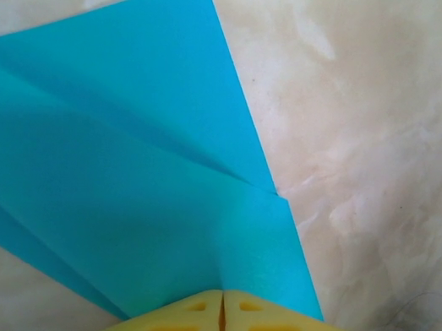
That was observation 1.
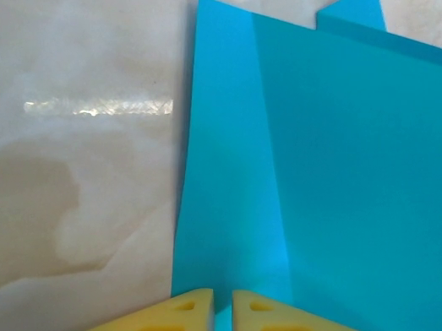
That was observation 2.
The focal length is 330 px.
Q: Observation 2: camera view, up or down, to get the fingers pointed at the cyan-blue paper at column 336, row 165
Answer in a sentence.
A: Aiming the end effector at the cyan-blue paper at column 336, row 165 requires, in the camera image, a move up.
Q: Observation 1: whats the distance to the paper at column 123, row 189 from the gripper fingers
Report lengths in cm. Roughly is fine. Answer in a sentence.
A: From the end effector fingertips to the paper at column 123, row 189 it is 4 centimeters.
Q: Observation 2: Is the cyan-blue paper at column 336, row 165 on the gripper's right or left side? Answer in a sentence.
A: In the photo, the cyan-blue paper at column 336, row 165 is found to the right of the gripper.
